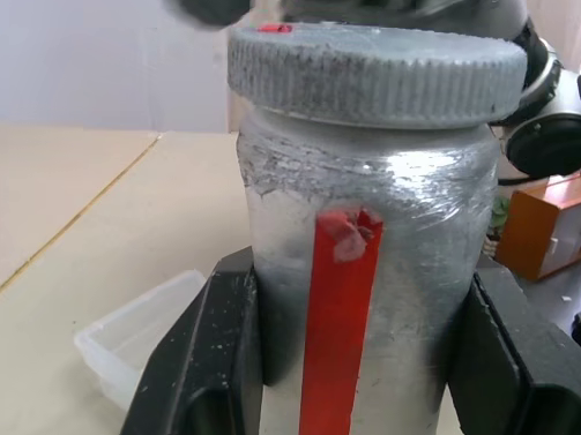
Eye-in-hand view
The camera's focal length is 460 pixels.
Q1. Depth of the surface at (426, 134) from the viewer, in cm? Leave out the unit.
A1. 6.2

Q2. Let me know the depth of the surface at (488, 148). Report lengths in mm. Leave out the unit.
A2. 68

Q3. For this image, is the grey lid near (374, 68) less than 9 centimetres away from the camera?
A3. yes

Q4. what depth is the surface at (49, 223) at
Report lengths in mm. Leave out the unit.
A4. 414

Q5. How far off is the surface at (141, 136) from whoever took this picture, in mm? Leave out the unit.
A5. 625

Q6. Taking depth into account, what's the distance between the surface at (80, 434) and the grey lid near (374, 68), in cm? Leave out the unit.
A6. 23.9

